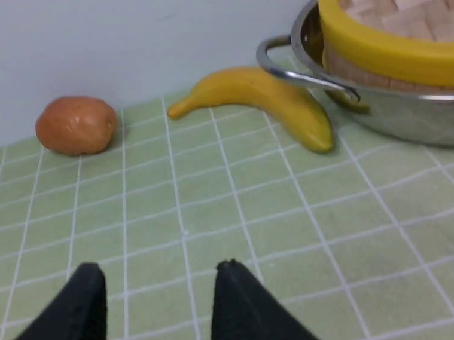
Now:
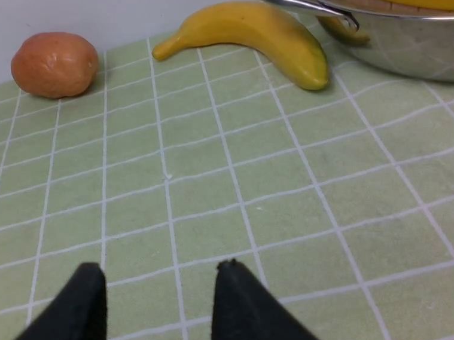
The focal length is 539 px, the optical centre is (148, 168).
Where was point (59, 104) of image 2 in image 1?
[80, 160]
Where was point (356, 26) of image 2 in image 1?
[357, 98]
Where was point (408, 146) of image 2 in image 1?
[409, 207]
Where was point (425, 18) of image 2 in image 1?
[420, 93]
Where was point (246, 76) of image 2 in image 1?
[256, 137]
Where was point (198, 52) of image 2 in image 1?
[210, 111]
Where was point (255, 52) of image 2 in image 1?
[264, 113]
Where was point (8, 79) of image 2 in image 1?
[30, 135]
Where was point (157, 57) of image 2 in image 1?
[172, 116]
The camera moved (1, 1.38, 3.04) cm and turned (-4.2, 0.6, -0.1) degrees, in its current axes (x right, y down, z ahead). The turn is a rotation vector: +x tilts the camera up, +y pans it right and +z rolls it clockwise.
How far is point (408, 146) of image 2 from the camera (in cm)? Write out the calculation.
In image 1: (409, 207)
Lens distortion: small
Corrected for the turn = (409, 207) rotated by (4.2, -0.6, 0.1) degrees = (401, 168)
Shift in y = 168 - 146 = 22 px
Pixels from centre = 168 - 168 = 0 px
Depth = (focal length * move down - pixels from centre * move ahead) / shift = (539 * 1.38 - 0 * 3.04) / 22 = (743.82 - 0) / 22 = 743.82 / 22 = 33.8 cm
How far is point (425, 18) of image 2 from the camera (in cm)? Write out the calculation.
In image 1: (420, 93)
Lens distortion: small
Corrected for the turn = (420, 93) rotated by (4.2, -0.6, 0.1) degrees = (417, 53)
Shift in y = 53 - 18 = 35 px
Pixels from centre = 53 - 168 = -115 px
Depth = (focal length * move down - pixels from centre * move ahead) / shift = (539 * 1.38 - (-115) * 3.04) / 35 = (743.82 - (-349.6)) / 35 = 1093.42 / 35 = 31.2 cm
